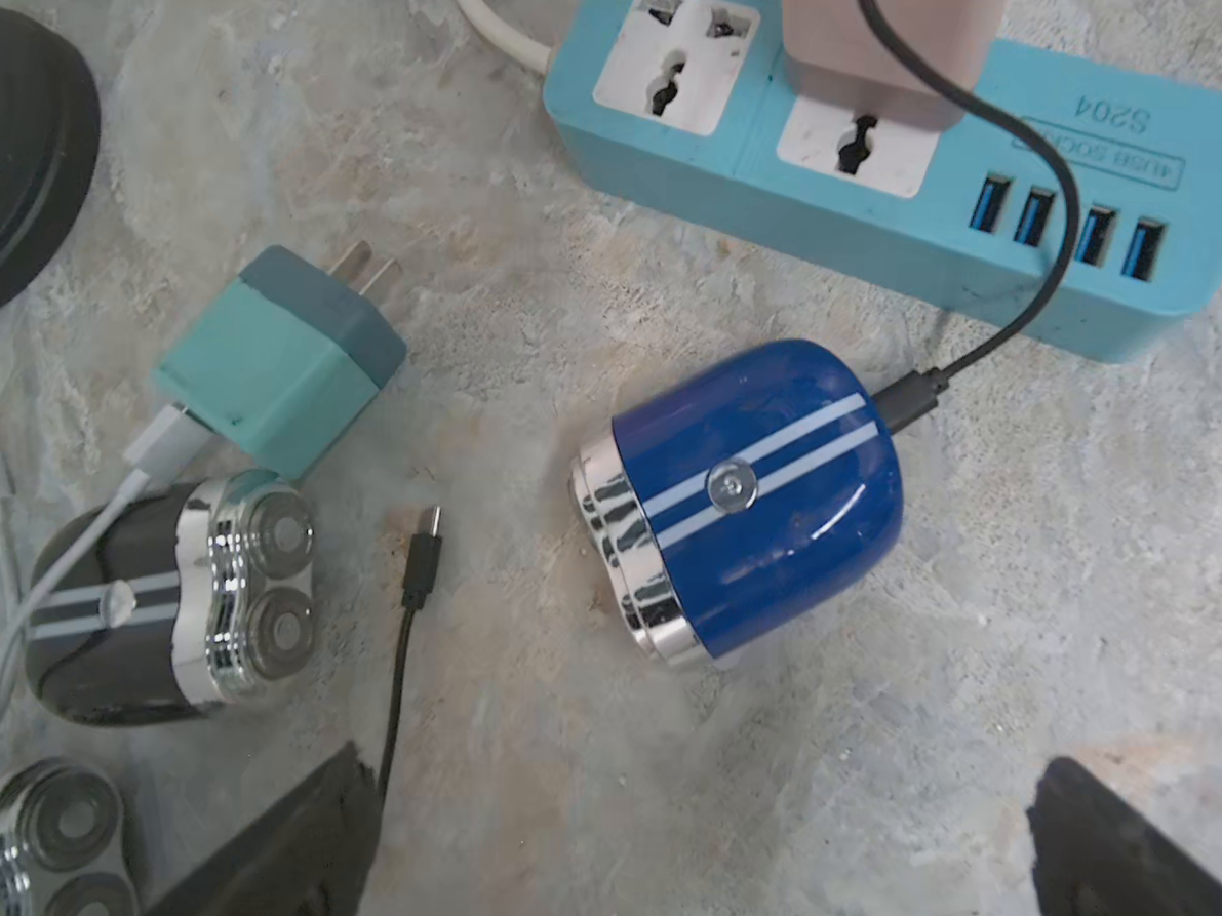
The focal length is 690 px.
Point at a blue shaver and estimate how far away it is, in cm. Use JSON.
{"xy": [736, 486], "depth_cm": 14.5}
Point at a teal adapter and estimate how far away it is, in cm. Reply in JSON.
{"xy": [291, 350], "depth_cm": 17.5}
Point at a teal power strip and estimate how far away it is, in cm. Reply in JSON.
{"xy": [1159, 145], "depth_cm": 14.5}
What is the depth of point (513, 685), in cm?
17.0
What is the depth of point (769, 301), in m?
0.181
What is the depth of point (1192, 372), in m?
0.160
